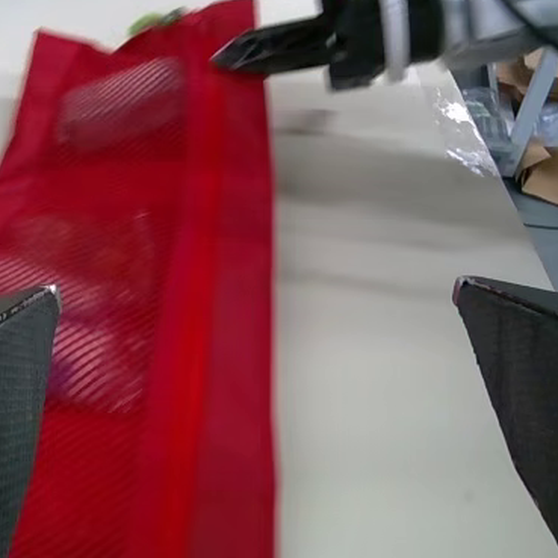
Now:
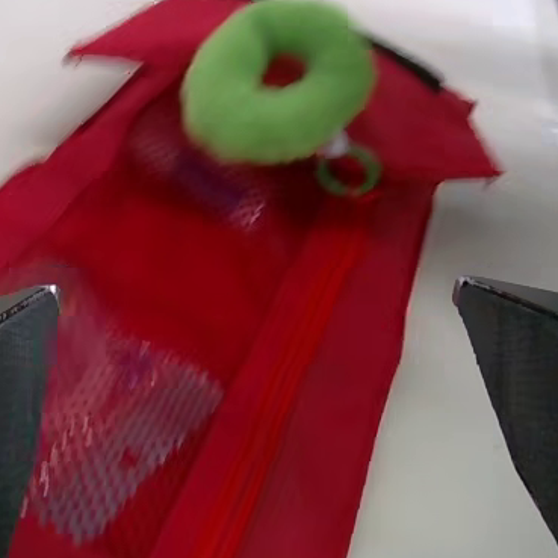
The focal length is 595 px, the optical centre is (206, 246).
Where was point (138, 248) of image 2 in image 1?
[76, 401]
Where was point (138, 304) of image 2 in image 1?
[89, 462]
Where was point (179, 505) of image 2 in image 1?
out of view
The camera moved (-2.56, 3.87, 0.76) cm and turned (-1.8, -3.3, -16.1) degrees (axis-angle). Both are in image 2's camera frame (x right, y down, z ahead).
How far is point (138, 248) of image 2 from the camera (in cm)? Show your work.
Match in image 1: (76, 401)
Lens distortion: small
Without the rotation = (76, 401) rotated by (1.8, 3.3, 16.1) degrees = (77, 343)
Shift in y = 343 - 248 = 95 px
Pixels from centre = 343 - 246 = 97 px
Depth = (focal length * move down - pixels from centre * move ahead) / shift = (595 * 3.87 - 97 * 0.76) / 95 = (2302.65 - 73.72) / 95 = 2228.93 / 95 = 23.5 cm
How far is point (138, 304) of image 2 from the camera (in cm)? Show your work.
Match in image 1: (89, 462)
Lens distortion: small
Without the rotation = (89, 462) rotated by (1.8, 3.3, 16.1) degrees = (73, 404)
Shift in y = 404 - 304 = 100 px
Pixels from centre = 404 - 246 = 158 px
Depth = (focal length * move down - pixels from centre * move ahead) / shift = (595 * 3.87 - 158 * 0.76) / 100 = (2302.65 - 120.08) / 100 = 2182.57 / 100 = 21.8 cm
